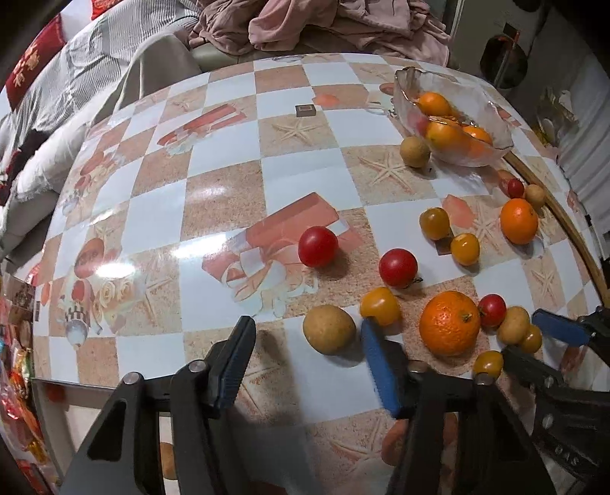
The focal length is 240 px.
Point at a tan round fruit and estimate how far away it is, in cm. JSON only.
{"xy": [329, 334], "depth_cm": 10.7}
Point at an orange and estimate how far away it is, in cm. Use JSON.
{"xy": [449, 323], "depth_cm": 10.0}
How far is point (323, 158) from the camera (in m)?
0.17
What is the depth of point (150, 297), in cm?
13.6
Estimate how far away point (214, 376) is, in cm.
7.0
